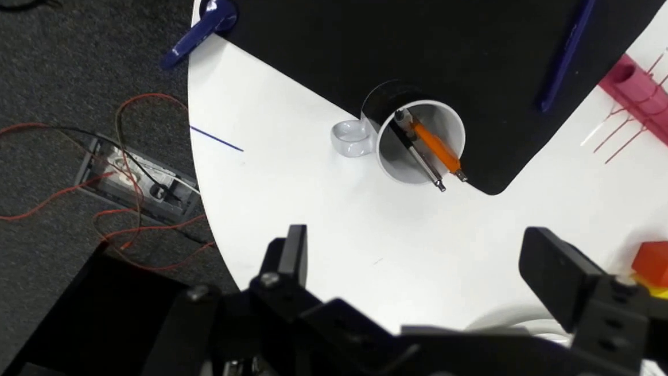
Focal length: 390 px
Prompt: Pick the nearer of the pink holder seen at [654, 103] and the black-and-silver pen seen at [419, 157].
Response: black-and-silver pen

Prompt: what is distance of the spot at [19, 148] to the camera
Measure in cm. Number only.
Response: 117.7

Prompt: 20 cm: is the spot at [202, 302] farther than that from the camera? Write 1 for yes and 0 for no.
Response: 0

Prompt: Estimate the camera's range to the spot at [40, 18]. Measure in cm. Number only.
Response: 102.8

